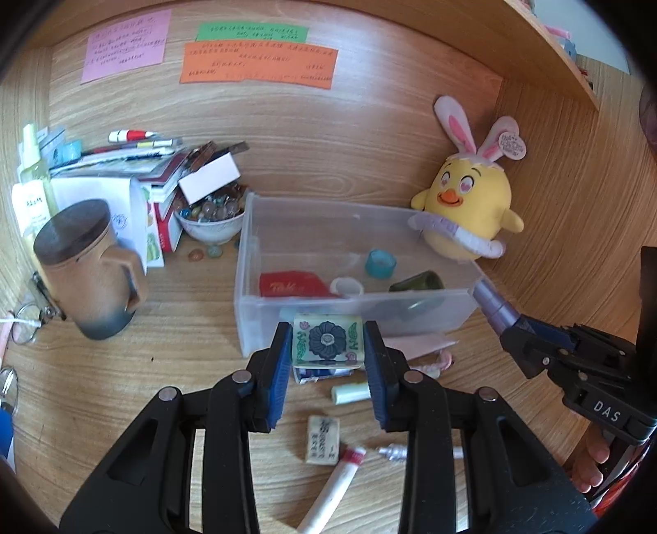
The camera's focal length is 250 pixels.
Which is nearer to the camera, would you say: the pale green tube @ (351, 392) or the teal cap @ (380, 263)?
The pale green tube
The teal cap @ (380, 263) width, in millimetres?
39 millimetres
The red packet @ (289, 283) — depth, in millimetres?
213 millimetres
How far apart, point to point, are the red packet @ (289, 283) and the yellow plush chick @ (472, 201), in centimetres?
28.1 centimetres
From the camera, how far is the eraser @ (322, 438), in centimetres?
15.5 centimetres
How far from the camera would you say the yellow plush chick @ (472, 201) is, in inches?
12.3 inches
